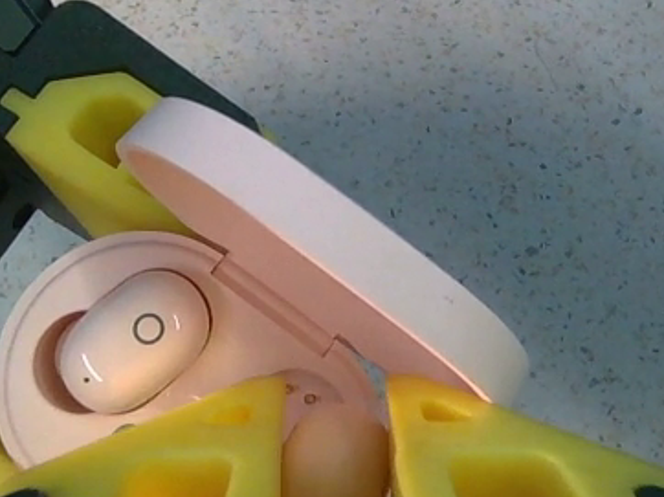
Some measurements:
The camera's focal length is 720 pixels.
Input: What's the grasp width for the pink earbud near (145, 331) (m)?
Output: 0.015 meters
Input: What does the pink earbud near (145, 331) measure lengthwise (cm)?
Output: 2.1 centimeters
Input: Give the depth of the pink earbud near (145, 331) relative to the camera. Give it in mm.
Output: 96 millimeters
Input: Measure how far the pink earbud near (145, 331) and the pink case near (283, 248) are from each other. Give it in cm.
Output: 2.9 centimeters
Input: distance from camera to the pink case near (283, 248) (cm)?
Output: 8.0 centimeters
